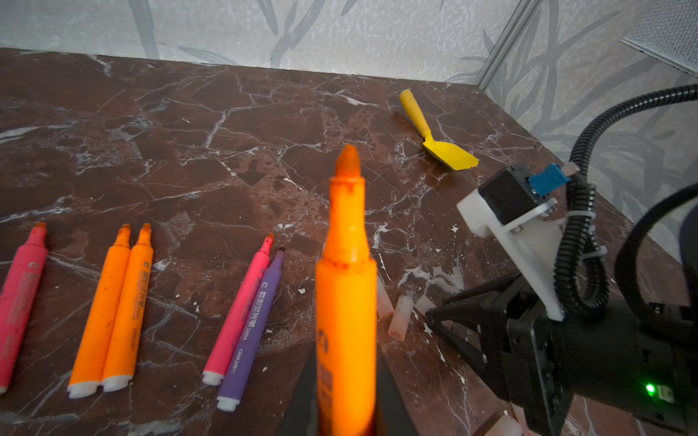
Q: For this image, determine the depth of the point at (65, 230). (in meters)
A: 0.211
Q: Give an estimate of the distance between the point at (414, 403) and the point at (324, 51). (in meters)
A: 0.579
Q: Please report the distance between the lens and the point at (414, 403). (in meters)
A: 0.199
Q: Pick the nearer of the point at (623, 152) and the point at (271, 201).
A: point at (271, 201)
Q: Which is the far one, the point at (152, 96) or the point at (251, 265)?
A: point at (152, 96)
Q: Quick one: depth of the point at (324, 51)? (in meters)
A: 0.519
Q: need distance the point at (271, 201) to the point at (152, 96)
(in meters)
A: 0.237
